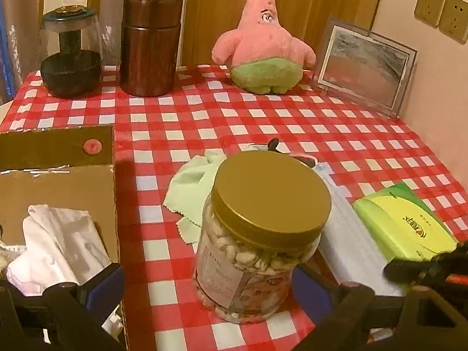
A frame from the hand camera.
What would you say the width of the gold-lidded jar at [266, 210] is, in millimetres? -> Around 91 mm, I'd say.
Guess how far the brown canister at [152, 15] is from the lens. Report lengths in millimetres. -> The depth is 496 mm.
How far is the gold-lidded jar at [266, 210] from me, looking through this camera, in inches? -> Around 8.8 in.
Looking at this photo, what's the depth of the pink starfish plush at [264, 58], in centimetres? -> Roughly 58.3 cm.
